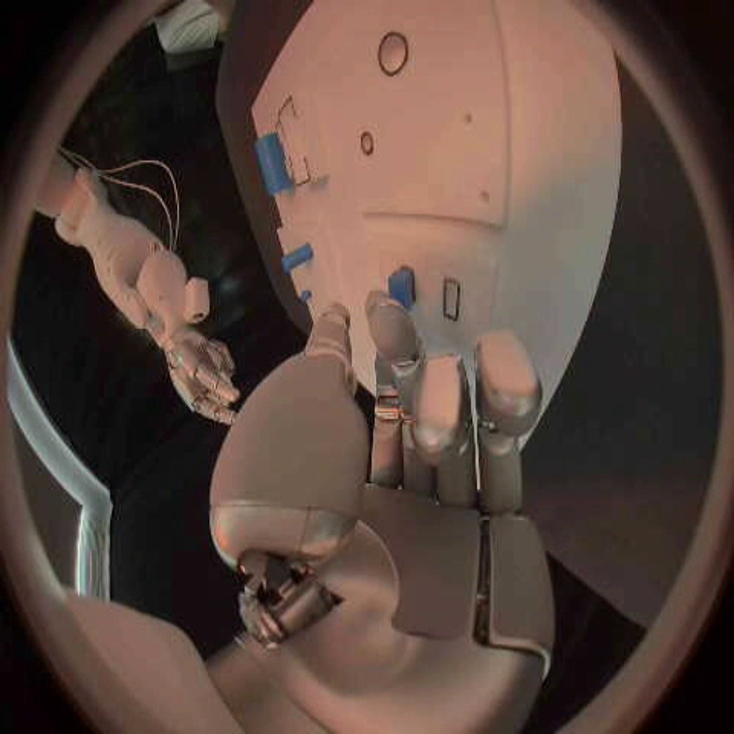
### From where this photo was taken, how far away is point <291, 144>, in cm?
15.4 cm

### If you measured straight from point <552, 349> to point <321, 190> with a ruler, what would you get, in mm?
211 mm

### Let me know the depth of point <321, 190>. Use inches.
6.6 in

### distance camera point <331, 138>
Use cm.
12.6 cm

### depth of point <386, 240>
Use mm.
148 mm

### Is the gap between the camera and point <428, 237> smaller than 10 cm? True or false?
false

